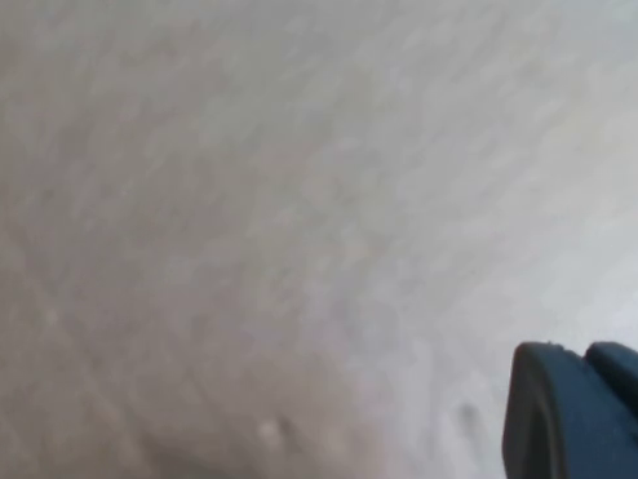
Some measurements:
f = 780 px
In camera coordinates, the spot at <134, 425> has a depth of 342 millimeters.
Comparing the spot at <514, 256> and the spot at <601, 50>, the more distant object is the spot at <601, 50>.
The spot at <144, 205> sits 377 millimeters from the camera.
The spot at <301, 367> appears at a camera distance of 378 millimeters.
